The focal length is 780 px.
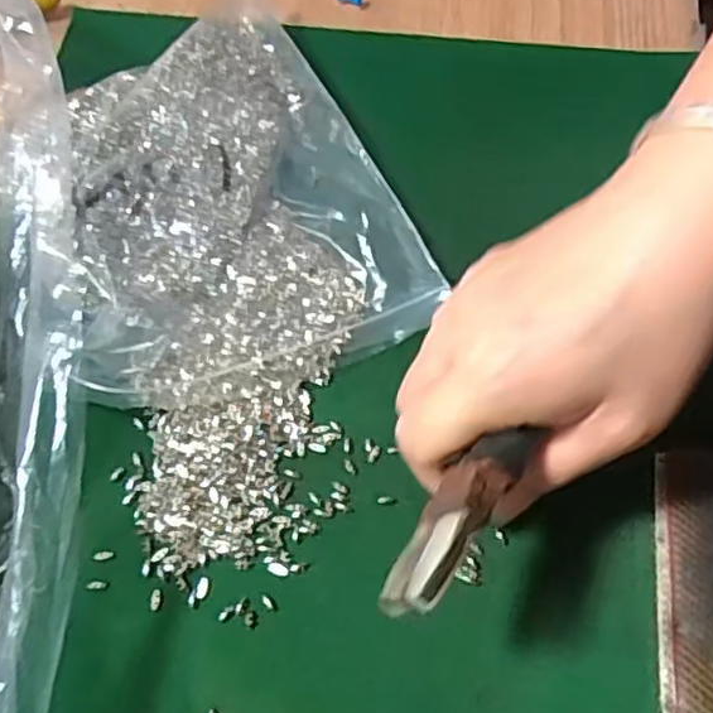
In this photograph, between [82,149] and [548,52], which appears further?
[548,52]

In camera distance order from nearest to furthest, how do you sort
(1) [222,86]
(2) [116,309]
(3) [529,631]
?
(3) [529,631] → (2) [116,309] → (1) [222,86]

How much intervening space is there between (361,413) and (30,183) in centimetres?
16.0

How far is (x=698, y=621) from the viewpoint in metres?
0.251

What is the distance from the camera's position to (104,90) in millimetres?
336

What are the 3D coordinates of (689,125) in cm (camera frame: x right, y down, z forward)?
(9.1, -6.3, 21.2)

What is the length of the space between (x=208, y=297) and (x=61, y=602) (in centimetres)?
12.6

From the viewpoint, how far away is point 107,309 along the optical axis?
0.302 metres

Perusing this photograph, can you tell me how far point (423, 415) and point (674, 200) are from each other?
0.292 ft

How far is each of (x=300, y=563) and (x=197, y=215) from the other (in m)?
0.143

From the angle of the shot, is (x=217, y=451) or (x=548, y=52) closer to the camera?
(x=217, y=451)

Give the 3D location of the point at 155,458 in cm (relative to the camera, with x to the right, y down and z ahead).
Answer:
(-7.4, 3.8, 28.8)

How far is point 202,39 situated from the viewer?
351 mm

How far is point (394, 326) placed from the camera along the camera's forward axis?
302 millimetres

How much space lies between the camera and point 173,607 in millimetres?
265

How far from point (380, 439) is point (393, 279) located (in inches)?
2.61

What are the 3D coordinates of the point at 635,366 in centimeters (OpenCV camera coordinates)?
(7.3, 0.3, 20.3)

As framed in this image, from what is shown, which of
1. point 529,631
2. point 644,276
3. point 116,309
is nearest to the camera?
point 644,276

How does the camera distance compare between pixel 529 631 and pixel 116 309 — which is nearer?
pixel 529 631

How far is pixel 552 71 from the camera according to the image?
1.194 ft

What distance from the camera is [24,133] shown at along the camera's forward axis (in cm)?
31.5

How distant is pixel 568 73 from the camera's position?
36.3cm

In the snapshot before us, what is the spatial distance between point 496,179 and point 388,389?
4.67 inches
